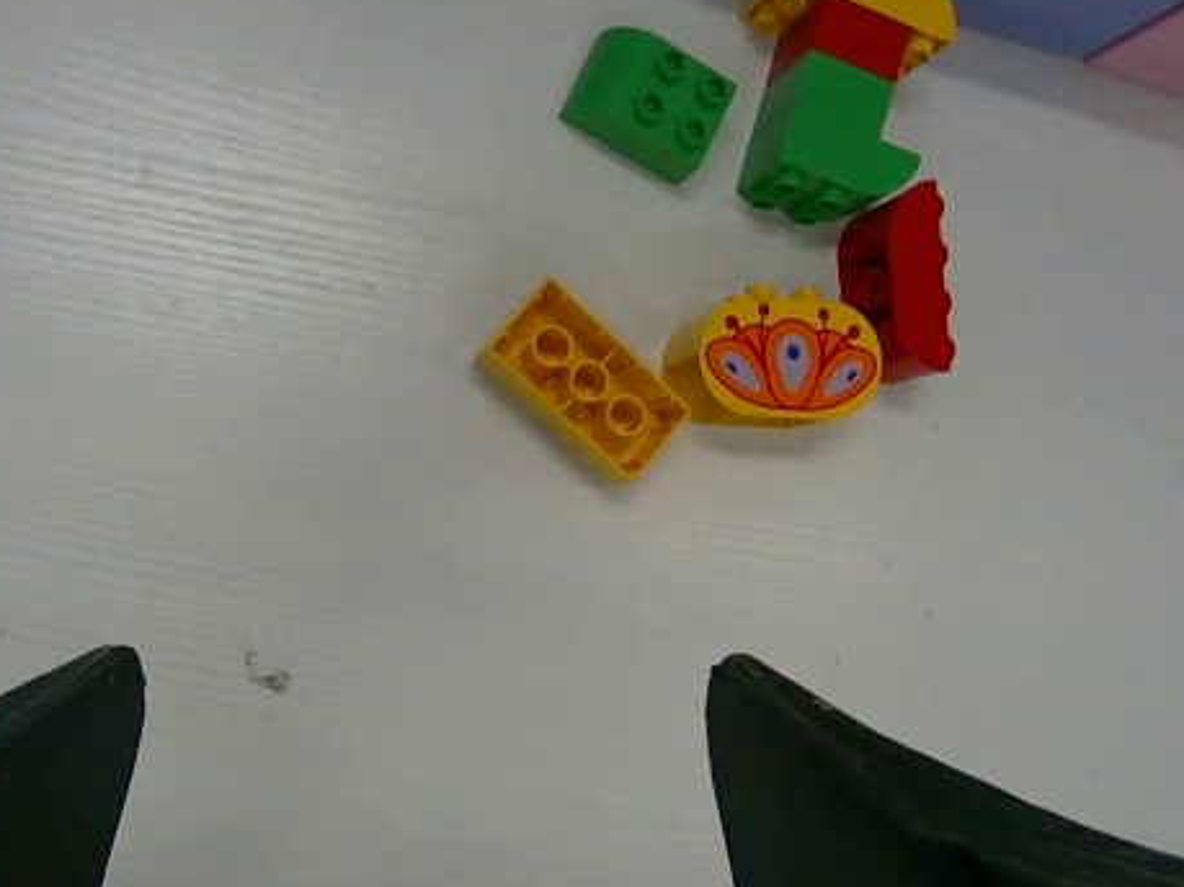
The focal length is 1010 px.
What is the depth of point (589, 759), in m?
0.34
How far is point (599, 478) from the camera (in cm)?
33.7
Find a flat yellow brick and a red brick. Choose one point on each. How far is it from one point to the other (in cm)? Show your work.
Flat yellow brick: at (586, 375), depth: about 32.2 cm
Red brick: at (898, 284), depth: about 32.3 cm
Difference in the image plane: about 10.5 cm
Depth difference = 32.3 - 32.2 = 0.1 cm
Distance = sqrt(difference in the image plane^2 + depth difference^2) = sqrt(10.5^2 + 0.1^2) = 10.5 cm
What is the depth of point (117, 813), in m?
0.14
